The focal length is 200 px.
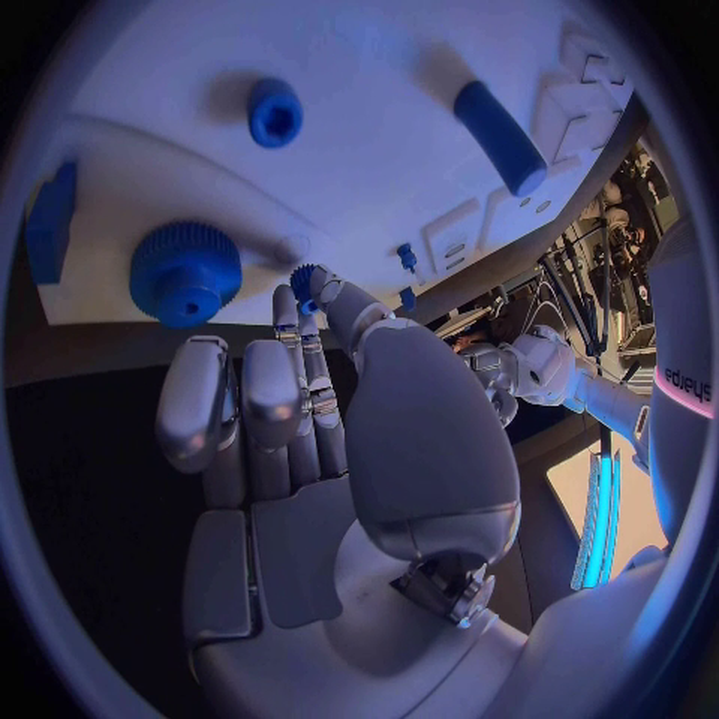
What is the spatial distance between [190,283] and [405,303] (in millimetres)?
243

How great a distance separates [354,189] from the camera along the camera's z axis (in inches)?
3.55

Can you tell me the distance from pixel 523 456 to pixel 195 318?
316.1cm

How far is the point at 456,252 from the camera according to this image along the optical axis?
19.1cm

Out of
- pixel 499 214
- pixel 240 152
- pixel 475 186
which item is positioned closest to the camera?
pixel 240 152

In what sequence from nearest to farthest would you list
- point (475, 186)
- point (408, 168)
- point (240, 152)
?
point (240, 152) → point (408, 168) → point (475, 186)

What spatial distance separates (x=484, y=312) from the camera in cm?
138.9

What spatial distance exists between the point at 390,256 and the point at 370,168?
0.094m

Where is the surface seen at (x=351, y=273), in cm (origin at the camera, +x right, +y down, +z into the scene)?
(-0.2, -6.1, 17.2)

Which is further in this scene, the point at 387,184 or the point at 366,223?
the point at 366,223

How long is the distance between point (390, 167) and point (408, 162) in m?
0.010

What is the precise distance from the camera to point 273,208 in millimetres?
83

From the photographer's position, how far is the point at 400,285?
0.244m

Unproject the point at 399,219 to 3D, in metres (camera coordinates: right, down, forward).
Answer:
(0.032, -0.079, 0.128)

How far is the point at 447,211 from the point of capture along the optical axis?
0.439 feet

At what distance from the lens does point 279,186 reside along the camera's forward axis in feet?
0.239

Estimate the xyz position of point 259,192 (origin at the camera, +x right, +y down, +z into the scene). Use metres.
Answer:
(-0.041, -0.059, 0.071)

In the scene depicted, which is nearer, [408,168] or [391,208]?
[408,168]

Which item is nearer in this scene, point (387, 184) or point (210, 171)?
point (210, 171)

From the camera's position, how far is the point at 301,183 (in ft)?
0.249

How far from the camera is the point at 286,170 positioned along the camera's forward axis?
0.066 m

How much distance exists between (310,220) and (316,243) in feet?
0.066

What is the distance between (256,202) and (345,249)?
0.074m
